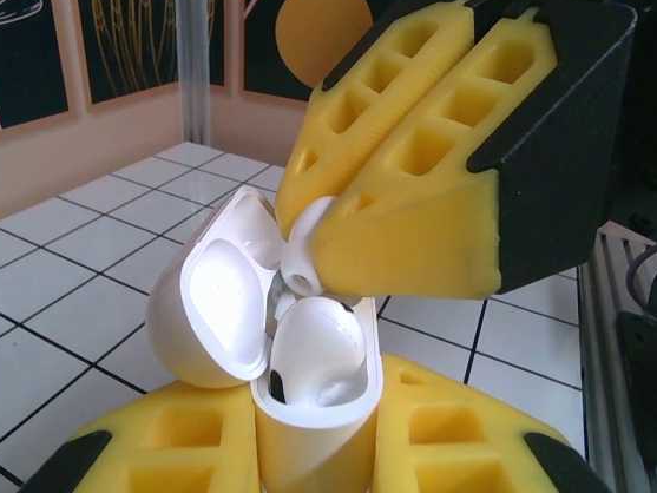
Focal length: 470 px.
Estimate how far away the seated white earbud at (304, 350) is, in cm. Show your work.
Actual size ≈ 1.5 cm
Edges: (271, 348), (364, 355)
Size in pixels = √((364 - 271)² + (355 - 348)²) = 93 px
Depth = focal length · actual size / size in pixels = 470 · 1.5 / 93 = 7.6 cm
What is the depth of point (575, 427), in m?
0.390
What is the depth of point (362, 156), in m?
0.103
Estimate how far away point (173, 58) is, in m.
0.861
